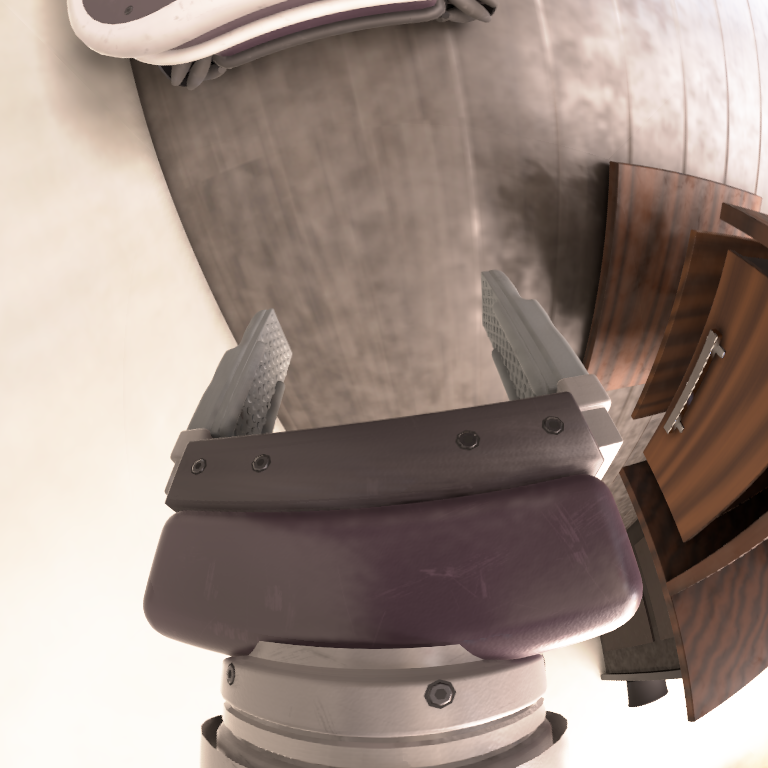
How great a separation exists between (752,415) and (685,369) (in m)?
0.24

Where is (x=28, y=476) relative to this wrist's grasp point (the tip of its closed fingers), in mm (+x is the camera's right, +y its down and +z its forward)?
(-304, 112, 9)

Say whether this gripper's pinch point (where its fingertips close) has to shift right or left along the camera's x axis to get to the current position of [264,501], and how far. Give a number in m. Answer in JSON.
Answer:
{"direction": "left", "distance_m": 0.021}

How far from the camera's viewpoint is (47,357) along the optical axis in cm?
19.7

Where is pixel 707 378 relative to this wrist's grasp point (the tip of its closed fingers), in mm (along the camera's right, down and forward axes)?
(417, 25, 132)

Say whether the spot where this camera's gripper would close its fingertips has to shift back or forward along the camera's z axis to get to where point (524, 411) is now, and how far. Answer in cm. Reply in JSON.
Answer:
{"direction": "back", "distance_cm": 8.6}

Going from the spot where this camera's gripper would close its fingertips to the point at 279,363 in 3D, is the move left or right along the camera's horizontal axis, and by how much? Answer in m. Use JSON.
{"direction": "left", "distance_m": 0.046}

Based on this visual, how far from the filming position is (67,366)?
22.2cm

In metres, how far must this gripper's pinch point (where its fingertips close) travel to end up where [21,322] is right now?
0.32

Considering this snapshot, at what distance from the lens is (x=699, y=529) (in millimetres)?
284

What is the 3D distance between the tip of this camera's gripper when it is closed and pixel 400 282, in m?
0.39

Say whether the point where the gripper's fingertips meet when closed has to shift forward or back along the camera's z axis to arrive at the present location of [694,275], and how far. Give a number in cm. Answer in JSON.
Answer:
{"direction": "forward", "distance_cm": 14.7}

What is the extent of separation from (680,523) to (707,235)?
0.41 m

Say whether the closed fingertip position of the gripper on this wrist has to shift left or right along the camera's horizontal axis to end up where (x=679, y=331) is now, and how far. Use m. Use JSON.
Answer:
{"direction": "right", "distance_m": 0.452}

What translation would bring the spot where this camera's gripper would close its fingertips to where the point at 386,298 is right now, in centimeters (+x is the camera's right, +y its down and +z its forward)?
(0.6, -10.8, 38.3)

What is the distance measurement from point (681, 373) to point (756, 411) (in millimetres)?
252

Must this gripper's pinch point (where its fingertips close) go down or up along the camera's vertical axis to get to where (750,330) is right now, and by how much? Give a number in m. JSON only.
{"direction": "up", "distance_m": 0.026}

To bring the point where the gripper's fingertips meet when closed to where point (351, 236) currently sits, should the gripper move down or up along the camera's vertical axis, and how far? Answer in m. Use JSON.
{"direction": "up", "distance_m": 0.187}

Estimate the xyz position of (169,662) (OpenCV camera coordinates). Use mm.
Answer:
(-260, 338, 240)

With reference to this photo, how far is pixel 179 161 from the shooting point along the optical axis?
0.35 metres
